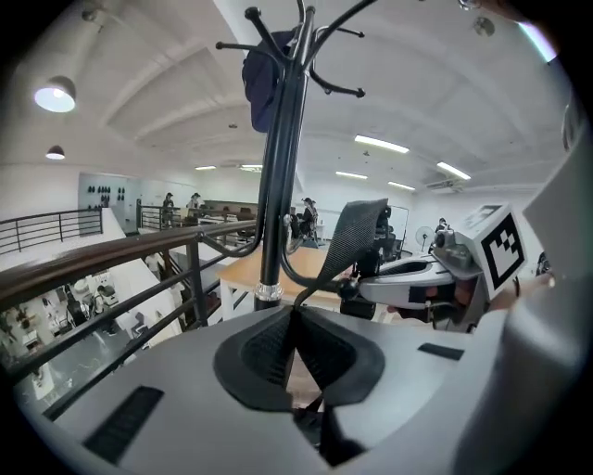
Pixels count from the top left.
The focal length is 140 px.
> I need to know which of pixel [190, 264] and pixel [277, 290] is farther from the camera.
Pixel [190, 264] is the farther one.
> Kindly provide the distance between pixel [277, 290] and pixel [269, 266]. (in m)
About 0.044 m, straight-line.
> Please determine whether pixel [269, 266] is closer to the camera than pixel [336, 136].
Yes.
